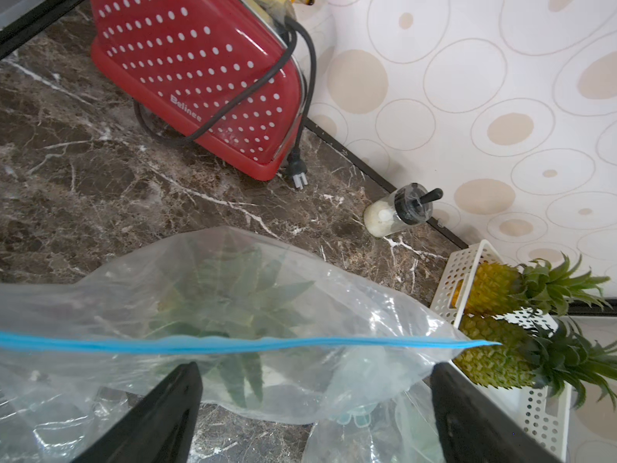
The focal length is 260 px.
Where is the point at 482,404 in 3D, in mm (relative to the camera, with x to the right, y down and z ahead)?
(49, 45, 71)

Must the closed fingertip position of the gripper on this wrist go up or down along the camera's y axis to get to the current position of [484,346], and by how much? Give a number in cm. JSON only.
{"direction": "down", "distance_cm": 12.6}

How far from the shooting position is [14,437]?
25.0 centimetres

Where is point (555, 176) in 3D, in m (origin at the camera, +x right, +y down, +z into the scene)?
(0.418, -0.087, 0.429)

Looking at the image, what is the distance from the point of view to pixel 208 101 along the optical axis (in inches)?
12.61

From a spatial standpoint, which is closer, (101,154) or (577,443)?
(101,154)

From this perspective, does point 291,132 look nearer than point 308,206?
Yes

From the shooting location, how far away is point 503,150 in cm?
43.0

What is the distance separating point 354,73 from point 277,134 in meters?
0.19

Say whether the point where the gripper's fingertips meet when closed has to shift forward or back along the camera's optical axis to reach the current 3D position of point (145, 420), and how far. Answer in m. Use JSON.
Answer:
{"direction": "back", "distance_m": 0.027}

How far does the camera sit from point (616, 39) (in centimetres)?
27.6

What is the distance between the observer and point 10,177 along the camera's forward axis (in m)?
0.30

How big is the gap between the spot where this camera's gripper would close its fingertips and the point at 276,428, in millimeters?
331

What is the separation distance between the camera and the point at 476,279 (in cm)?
48.3

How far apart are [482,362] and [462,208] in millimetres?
298

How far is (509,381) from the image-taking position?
0.40m

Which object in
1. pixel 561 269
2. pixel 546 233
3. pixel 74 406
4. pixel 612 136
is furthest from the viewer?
pixel 546 233

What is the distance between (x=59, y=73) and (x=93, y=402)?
37.9cm

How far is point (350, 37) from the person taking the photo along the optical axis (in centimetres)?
38.1

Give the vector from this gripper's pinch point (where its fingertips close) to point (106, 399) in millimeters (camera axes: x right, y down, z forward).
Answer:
(-217, 118, 184)

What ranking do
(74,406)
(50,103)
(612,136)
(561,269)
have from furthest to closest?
(561,269) > (612,136) > (50,103) > (74,406)

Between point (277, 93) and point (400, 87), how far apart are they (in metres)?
0.23

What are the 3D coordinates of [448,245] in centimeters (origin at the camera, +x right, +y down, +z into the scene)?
(32.3, 3.0, 59.1)

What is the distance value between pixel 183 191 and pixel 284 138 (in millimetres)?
160

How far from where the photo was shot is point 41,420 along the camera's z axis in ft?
0.85

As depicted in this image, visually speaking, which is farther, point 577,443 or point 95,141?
point 577,443

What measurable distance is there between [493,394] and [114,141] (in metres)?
0.80
